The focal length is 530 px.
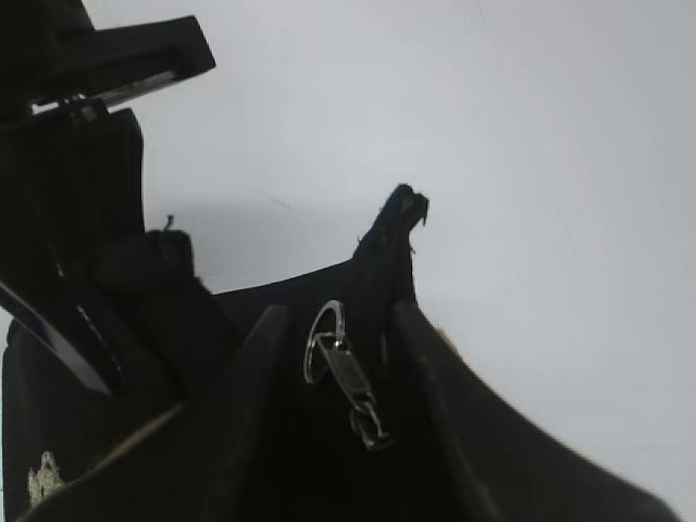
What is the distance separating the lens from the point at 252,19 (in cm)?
38.9

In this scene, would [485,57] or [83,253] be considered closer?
[83,253]

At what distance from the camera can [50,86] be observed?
14.3 centimetres

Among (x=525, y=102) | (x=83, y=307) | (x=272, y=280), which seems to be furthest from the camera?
(x=525, y=102)

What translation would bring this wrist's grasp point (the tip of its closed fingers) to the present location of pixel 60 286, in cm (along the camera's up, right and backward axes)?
(1.4, -7.4, -1.9)

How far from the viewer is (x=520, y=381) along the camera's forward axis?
1.125ft

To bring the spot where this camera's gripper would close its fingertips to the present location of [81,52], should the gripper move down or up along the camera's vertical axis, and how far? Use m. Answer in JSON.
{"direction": "up", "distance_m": 0.077}

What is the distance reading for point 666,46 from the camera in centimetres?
53.8

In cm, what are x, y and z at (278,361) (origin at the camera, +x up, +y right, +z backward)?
(-2.1, -1.3, -9.4)

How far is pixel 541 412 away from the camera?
33.9 cm

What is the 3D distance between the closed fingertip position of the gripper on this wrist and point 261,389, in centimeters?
3.9

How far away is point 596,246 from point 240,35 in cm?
30.5

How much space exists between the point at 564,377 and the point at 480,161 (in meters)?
0.164

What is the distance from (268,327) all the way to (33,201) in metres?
0.075

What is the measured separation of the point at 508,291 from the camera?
1.203 feet

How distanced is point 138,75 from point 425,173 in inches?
9.68

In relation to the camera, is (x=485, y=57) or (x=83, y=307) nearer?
(x=83, y=307)

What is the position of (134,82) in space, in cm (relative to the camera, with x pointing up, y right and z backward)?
(5.0, -6.8, -16.8)

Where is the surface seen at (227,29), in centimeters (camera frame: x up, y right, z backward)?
(14.9, -8.6, -37.8)

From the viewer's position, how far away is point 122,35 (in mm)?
162

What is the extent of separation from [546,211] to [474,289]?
97 millimetres

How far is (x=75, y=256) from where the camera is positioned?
142 mm

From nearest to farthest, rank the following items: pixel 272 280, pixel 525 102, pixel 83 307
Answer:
pixel 83 307, pixel 272 280, pixel 525 102

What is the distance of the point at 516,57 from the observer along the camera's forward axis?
1.516ft

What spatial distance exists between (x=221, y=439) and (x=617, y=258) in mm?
403

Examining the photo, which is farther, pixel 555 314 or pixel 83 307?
pixel 555 314

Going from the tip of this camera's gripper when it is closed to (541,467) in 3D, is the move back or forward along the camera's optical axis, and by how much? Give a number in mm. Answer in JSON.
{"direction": "back", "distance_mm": 56}
